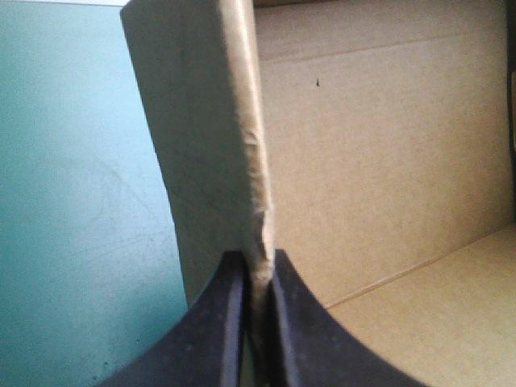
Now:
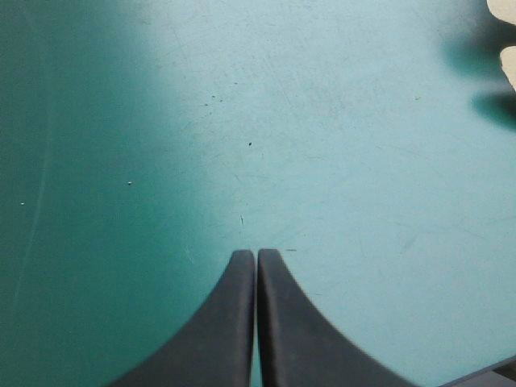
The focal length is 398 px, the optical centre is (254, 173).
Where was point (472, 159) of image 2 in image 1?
out of view
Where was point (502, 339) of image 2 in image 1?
out of view
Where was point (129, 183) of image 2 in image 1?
out of view
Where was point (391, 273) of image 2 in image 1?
out of view
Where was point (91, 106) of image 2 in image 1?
out of view
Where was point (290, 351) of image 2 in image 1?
on the gripper
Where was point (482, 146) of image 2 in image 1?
out of view
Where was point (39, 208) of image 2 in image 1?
out of view
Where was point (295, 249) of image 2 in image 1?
out of view
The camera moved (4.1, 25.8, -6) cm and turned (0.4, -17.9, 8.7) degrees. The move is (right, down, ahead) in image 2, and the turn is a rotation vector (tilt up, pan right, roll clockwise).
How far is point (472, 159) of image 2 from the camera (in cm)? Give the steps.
In image 1: out of view, so can't triangulate
Depth by eye ≈ 37.8 cm
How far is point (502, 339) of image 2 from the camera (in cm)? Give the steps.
In image 1: out of view, so can't triangulate
Depth by eye ≈ 30.1 cm
